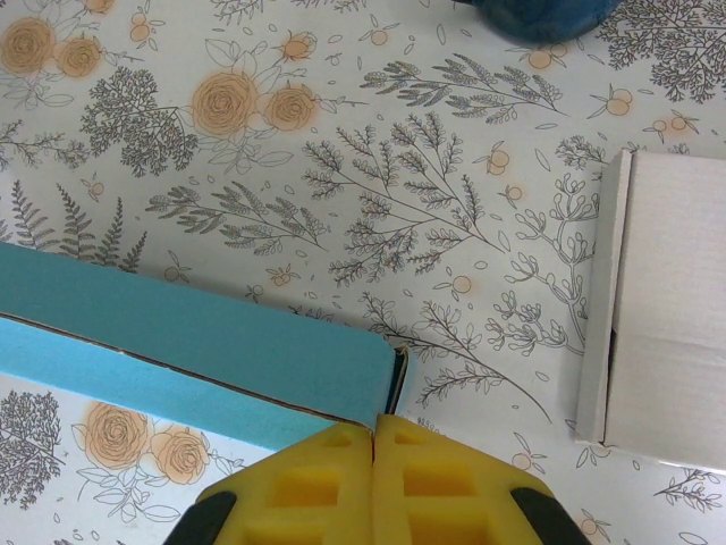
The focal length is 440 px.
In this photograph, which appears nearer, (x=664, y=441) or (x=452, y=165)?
(x=664, y=441)

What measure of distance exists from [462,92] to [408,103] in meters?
0.030

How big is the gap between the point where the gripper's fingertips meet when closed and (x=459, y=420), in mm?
137

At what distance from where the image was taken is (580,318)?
217mm

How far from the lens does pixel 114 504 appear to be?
9.26 inches

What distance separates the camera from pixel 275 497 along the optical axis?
6.6 centimetres

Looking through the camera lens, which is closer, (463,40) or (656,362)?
(656,362)

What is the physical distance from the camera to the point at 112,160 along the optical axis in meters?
0.265

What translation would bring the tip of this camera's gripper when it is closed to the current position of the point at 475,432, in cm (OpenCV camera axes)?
(5.2, 4.2, 12.2)

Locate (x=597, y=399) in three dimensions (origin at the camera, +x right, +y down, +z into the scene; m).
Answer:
(0.096, 0.053, 0.184)

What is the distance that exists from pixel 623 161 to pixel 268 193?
0.581 ft

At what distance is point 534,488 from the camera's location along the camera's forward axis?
64mm

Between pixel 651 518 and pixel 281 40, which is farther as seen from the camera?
pixel 281 40

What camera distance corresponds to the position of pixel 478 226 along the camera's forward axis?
0.754 feet

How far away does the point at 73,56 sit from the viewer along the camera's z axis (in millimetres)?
279

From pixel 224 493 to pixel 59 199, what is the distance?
272 millimetres

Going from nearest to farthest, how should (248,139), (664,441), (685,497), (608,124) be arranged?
(664,441), (685,497), (608,124), (248,139)

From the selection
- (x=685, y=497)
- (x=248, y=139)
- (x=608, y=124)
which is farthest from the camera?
(x=248, y=139)

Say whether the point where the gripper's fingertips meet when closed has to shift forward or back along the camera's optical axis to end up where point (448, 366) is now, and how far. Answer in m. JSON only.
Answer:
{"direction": "forward", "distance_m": 0.129}

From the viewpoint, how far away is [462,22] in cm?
24.7

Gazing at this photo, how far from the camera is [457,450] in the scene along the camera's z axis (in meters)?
0.075

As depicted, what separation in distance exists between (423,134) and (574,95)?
82mm

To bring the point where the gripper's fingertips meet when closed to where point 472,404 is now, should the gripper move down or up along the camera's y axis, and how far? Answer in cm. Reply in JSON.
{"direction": "down", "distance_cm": 3.0}

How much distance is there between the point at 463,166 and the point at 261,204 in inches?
4.42

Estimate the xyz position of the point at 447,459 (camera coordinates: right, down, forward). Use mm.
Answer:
(13, 31, 72)

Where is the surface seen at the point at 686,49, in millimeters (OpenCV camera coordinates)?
(167, -116, 228)

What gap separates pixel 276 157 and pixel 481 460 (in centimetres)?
21.4
